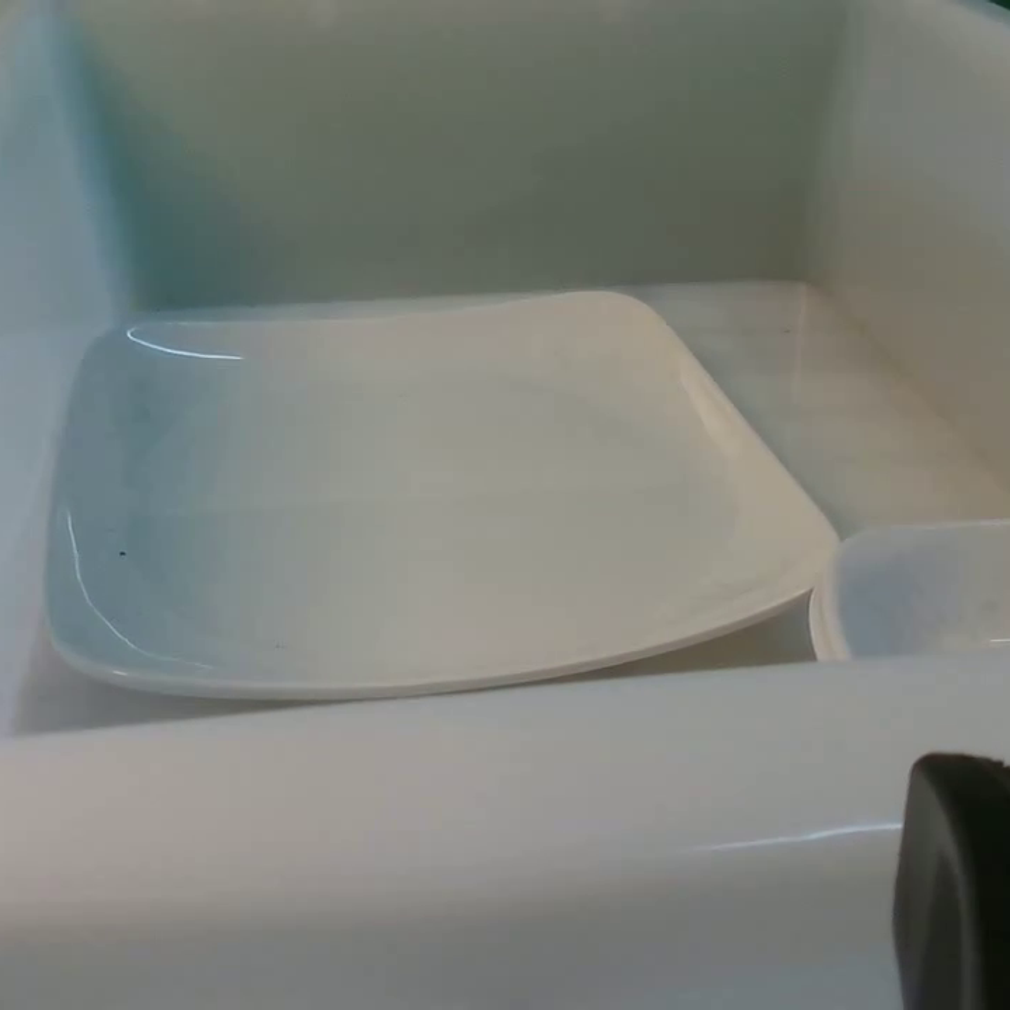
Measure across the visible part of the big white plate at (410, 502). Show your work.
Real span ~ 24.7 cm
Opposite edges: (51, 522), (789, 474)
Apparent span = sqrt((789 - 51)**2 + (522 - 474)**2) = 740 px
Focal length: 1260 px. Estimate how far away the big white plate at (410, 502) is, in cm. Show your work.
Depth = focal length * real span / apparent span = 1260 * 24.7 / 740 = 42.1 cm
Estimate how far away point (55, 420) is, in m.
0.46
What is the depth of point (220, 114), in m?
0.54
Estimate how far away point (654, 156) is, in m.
0.58
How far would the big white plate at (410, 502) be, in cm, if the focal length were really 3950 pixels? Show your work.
Depth = focal length * real span / apparent span = 3950 * 24.7 / 740 = 131.8 cm
